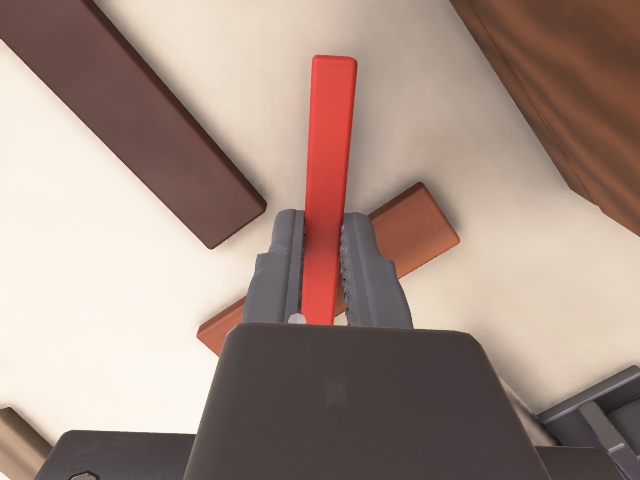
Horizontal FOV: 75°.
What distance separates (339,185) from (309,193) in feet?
0.04

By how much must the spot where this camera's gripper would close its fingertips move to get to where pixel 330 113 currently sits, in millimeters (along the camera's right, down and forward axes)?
(2, -39, -28)

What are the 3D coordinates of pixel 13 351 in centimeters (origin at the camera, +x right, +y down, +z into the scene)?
(-17.3, 6.3, 23.4)

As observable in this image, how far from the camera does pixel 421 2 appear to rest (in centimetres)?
15.8

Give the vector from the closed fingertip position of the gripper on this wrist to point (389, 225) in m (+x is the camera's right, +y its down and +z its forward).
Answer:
(0.031, -0.002, 0.021)

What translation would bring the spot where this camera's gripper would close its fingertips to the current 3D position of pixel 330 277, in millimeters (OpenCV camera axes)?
(3, 20, 2)

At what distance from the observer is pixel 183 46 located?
6.44 inches

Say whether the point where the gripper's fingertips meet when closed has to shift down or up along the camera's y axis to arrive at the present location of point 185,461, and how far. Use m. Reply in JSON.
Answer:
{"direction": "down", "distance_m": 0.034}

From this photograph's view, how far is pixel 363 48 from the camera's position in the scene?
165 millimetres

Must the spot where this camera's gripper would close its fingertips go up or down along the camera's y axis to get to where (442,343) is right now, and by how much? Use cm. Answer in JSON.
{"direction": "down", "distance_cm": 1.6}

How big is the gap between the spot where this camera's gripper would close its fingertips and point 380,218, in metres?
0.03

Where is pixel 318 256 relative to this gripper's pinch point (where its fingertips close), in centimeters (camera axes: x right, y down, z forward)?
(-0.2, 1.1, -0.3)

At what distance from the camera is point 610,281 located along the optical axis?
0.711ft

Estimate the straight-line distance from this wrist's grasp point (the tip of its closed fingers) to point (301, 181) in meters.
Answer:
0.03

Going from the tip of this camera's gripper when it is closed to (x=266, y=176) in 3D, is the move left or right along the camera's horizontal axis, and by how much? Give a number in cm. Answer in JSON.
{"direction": "left", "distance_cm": 2.5}

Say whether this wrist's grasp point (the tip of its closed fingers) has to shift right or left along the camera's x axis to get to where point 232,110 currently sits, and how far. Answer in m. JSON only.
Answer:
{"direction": "left", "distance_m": 0.038}

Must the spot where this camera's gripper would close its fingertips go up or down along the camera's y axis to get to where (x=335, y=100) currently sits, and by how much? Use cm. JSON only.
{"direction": "up", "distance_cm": 4.3}

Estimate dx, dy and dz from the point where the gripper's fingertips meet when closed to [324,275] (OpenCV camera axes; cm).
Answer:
(0.1, 1.9, 0.2)

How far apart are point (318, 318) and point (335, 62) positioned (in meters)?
0.10
